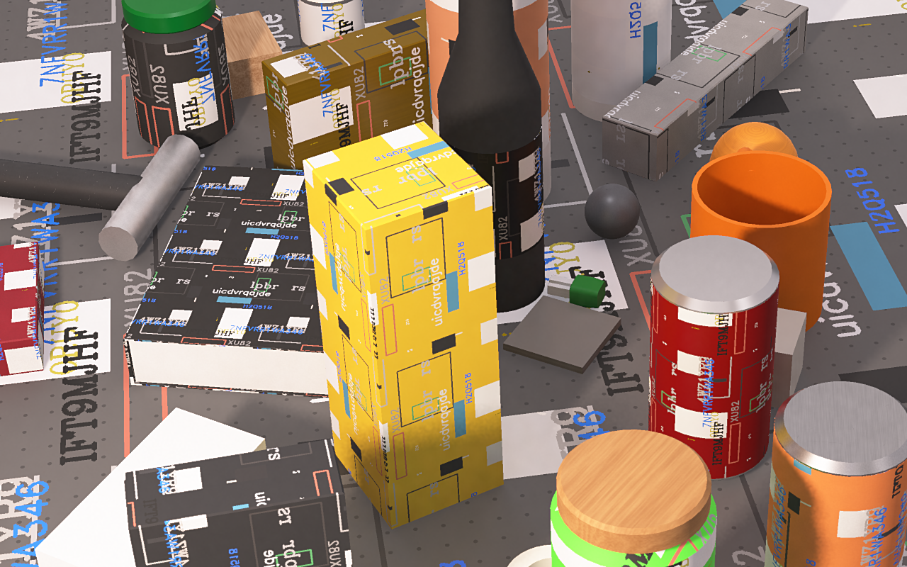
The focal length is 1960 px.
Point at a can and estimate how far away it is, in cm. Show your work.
Location: (713, 350)
Opposite edges: (650, 355), (774, 360)
Size in the image = √((774 - 650)² + (360 - 355)²) = 124 px
True size ≈ 6.5 cm
Depth = focal length · true size / size in the image = 1960 · 6.5 / 124 = 102.7 cm
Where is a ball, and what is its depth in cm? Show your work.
Location: (612, 211)
Opposite edges: (584, 211), (639, 211)
Size in the image = 639 - 584 = 55 px
True size ≈ 3.4 cm
Depth = focal length · true size / size in the image = 1960 · 3.4 / 55 = 121.2 cm
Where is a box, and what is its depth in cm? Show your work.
Location: (703, 87)
Opposite edges: (679, 55), (731, 115)
Size in the image = √((731 - 679)² + (115 - 55)²) = 79 px
True size ≈ 5.5 cm
Depth = focal length · true size / size in the image = 1960 · 5.5 / 79 = 136.5 cm
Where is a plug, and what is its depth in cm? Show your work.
Location: (578, 290)
Opposite edges: (548, 284), (604, 295)
Size in the image = √((604 - 548)² + (295 - 284)²) = 57 px
True size ≈ 3.5 cm
Depth = focal length · true size / size in the image = 1960 · 3.5 / 57 = 120.4 cm
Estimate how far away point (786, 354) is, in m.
1.086
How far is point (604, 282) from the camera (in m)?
1.191
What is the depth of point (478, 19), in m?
1.089
